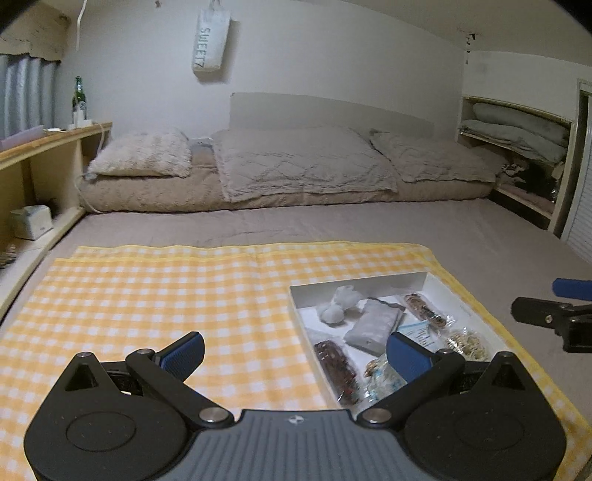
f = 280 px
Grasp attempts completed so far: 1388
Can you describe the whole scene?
A room with pale walls has a wide, grey-beige padded surface with pillows along the back and shelves on both sides. A cloth is spread over the front, with a shallow white box holding several bags and packets on it. Black gripper parts with blue pads are visible in the foreground.

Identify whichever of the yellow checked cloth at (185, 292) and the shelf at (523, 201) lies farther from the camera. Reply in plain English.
the shelf

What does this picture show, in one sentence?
It shows a black gripper in front of a bed-like surface with a cloth spread on it and an open white box of packaged items.

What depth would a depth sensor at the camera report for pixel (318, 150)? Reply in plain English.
Roughly 40.6 in.

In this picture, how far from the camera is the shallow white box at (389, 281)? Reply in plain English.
About 20.9 in.

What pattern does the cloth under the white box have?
It has a yellow and white checked pattern.

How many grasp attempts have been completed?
1388 grasp attempts

